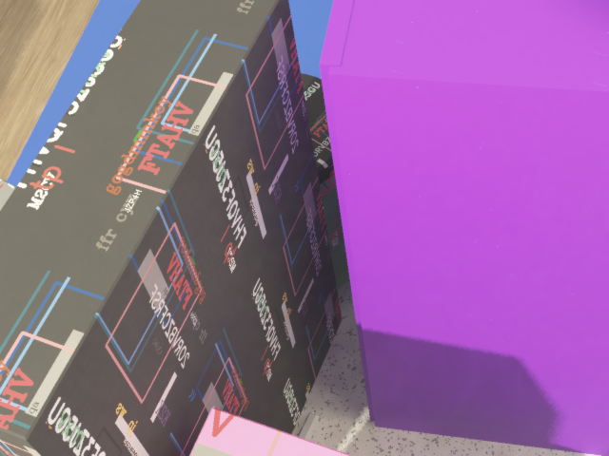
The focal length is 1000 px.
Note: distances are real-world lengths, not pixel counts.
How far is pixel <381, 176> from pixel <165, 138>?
0.082 metres
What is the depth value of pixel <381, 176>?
0.376 metres
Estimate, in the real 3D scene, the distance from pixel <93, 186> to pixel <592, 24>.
0.179 metres
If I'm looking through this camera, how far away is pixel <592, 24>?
0.331 metres
